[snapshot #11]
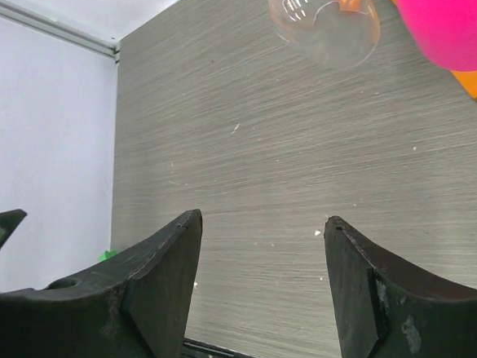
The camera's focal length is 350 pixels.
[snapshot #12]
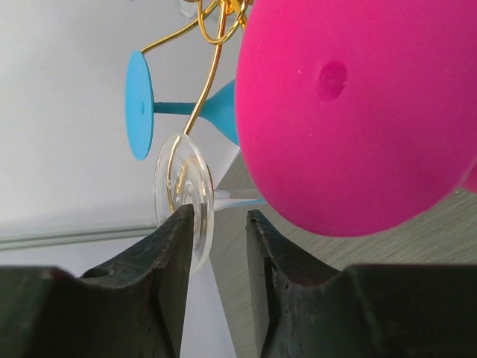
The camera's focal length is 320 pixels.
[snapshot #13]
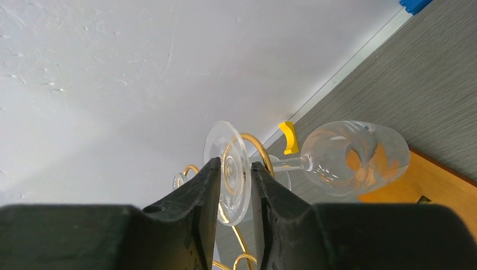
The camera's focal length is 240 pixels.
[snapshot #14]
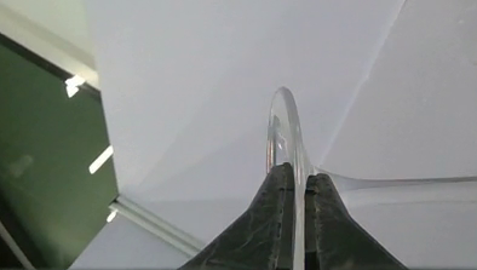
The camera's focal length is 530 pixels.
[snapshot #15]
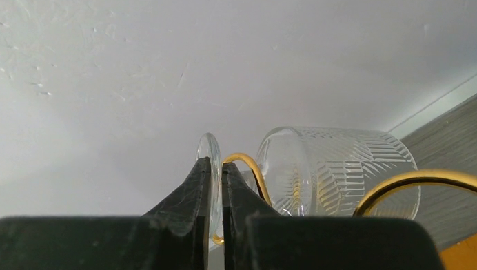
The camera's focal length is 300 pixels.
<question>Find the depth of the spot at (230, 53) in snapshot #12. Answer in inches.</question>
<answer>22 inches.</answer>
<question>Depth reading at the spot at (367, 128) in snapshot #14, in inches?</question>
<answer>21 inches.</answer>
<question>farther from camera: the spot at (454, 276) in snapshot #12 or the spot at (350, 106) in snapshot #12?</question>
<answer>The spot at (350, 106) in snapshot #12.</answer>
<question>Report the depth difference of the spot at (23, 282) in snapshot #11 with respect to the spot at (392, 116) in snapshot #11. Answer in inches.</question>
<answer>15 inches.</answer>
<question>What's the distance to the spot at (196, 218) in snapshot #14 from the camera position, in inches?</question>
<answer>39 inches.</answer>
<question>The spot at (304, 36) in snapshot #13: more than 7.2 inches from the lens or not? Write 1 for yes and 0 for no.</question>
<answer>1</answer>
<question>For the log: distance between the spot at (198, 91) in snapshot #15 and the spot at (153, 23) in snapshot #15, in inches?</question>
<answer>4 inches.</answer>
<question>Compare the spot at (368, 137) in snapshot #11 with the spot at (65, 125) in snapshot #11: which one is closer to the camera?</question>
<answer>The spot at (368, 137) in snapshot #11.</answer>
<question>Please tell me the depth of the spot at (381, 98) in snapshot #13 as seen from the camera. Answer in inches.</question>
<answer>16 inches.</answer>
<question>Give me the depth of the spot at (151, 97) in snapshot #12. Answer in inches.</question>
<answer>8 inches.</answer>
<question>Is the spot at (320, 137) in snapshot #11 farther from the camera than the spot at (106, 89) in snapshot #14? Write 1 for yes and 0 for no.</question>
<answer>0</answer>
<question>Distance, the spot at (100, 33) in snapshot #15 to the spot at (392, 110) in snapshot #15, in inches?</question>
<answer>15 inches.</answer>
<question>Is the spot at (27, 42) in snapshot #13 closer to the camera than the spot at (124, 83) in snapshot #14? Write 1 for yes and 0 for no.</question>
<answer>1</answer>
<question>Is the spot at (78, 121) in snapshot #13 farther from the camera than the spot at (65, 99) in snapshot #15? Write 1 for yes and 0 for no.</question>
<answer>1</answer>
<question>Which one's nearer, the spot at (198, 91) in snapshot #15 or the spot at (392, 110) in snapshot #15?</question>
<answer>The spot at (198, 91) in snapshot #15.</answer>
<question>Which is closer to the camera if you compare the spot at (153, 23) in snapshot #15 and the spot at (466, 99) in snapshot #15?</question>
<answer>The spot at (153, 23) in snapshot #15.</answer>
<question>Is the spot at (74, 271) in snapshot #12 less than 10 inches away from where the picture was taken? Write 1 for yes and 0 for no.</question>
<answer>0</answer>
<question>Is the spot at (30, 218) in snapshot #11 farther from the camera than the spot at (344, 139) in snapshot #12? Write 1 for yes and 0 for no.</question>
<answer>1</answer>
